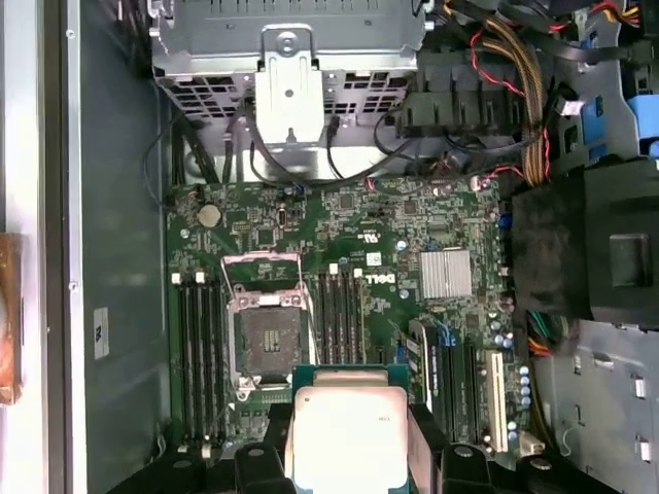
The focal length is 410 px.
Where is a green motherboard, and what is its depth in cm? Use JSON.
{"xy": [357, 273], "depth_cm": 34.9}
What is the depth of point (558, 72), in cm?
31.5
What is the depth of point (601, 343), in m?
0.287
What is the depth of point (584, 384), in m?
0.308
